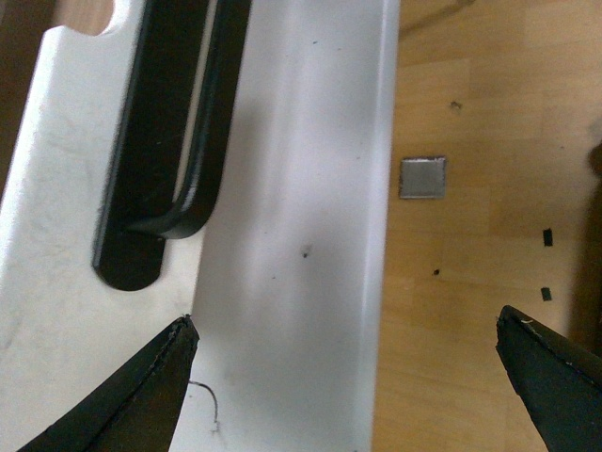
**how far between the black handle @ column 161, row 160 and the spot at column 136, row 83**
2.9 centimeters

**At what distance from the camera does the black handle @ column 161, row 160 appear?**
14.6 centimeters

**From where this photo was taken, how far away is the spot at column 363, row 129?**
28.6 centimeters

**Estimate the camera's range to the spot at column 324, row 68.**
31.3 centimeters

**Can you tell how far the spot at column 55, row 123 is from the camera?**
11.5 centimeters

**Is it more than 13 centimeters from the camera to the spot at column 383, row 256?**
Yes

